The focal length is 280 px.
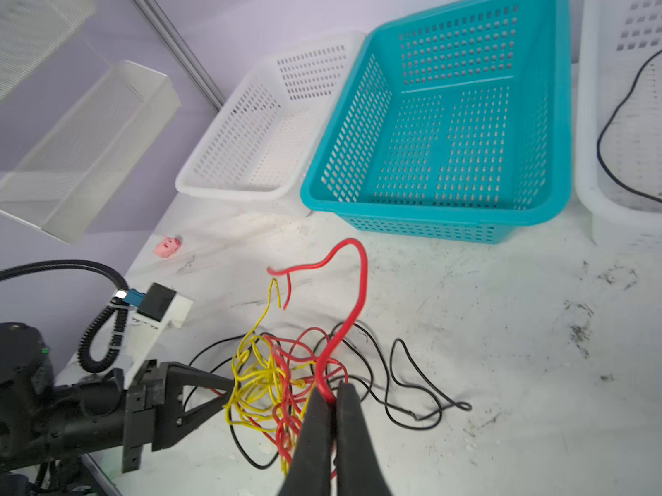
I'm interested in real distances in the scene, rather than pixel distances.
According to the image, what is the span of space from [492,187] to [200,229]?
0.521 meters

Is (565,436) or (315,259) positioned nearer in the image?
(565,436)

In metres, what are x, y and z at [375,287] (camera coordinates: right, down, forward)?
(0.057, 0.048, 0.361)

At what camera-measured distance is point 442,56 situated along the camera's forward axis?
44.5 cm

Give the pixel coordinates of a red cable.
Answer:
(361,279)

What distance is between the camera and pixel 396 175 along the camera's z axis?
16.81 inches

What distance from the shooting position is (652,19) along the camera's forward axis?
32.9 cm

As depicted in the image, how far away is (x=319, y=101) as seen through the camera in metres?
0.595

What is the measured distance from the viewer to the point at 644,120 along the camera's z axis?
0.314 metres

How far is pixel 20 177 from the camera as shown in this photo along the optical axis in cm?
46.6

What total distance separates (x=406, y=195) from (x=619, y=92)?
28.0 centimetres

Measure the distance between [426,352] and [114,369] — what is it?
1.039 feet

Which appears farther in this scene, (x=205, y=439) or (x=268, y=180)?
(x=268, y=180)

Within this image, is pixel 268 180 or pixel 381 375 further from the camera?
pixel 268 180

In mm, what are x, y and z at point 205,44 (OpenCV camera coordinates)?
(-297, -450, 645)

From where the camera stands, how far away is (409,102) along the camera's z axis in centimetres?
49.1

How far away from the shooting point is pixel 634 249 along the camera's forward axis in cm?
25.6

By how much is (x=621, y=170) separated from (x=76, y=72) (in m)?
0.851
